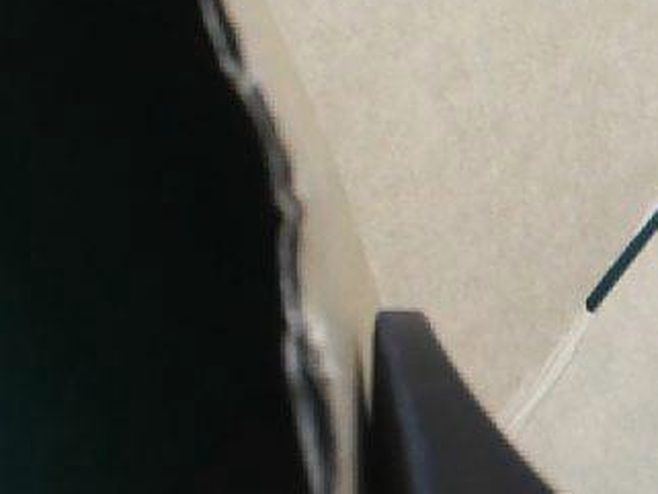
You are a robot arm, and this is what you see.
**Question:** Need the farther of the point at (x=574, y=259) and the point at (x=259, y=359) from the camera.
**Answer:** point at (x=574, y=259)

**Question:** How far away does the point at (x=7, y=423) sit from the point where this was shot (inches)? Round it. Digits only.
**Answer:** 7

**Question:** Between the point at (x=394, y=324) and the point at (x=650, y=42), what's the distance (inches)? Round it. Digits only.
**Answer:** 8

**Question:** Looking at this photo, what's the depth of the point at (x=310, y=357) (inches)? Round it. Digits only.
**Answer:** 4

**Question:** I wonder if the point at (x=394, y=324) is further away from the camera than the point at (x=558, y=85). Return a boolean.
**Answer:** false

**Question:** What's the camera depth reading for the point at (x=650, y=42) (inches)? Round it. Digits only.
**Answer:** 11

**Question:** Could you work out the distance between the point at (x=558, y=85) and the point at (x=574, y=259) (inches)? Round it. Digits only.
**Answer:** 2

